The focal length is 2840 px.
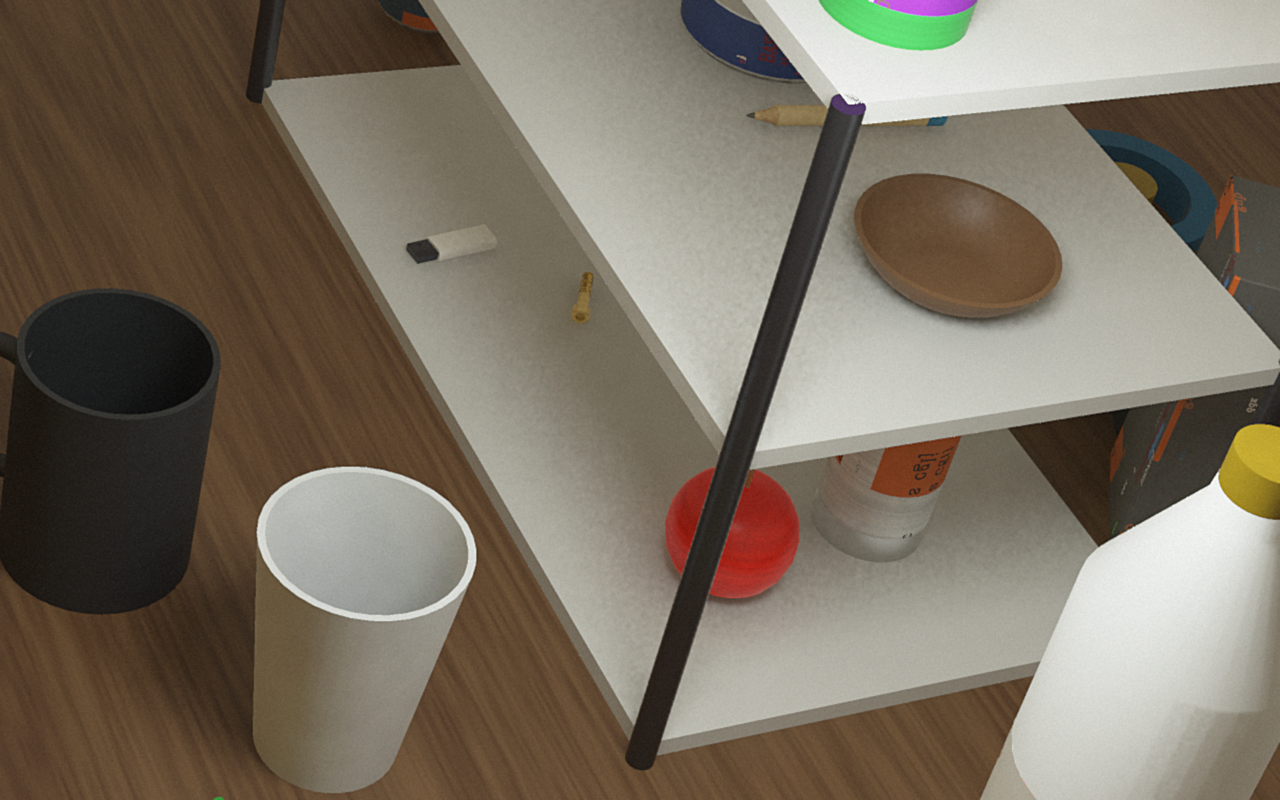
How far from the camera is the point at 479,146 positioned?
1.508m

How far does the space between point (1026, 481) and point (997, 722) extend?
0.161m

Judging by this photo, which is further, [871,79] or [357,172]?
[357,172]

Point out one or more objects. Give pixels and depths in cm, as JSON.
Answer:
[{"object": "bowl", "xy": [956, 245], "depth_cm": 123.2}, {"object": "cup", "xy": [340, 660], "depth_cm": 109.5}]

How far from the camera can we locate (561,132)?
4.064 ft

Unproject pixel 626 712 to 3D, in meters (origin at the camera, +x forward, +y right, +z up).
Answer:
(1.216, -0.006, -0.134)

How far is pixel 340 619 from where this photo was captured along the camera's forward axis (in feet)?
3.535

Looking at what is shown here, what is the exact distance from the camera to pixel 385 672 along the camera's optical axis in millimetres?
1104

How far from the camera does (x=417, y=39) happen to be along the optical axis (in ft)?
5.216

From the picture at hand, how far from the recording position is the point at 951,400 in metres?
1.154

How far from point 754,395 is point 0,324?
0.432 m

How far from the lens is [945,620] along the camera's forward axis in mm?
1304

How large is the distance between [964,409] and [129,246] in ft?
1.512

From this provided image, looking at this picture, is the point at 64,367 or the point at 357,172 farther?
the point at 357,172

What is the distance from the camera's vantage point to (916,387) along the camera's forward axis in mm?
1156

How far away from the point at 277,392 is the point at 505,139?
0.246 m

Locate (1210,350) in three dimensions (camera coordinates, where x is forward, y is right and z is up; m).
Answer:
(1.220, 0.245, 0.021)

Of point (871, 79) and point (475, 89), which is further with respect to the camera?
point (475, 89)
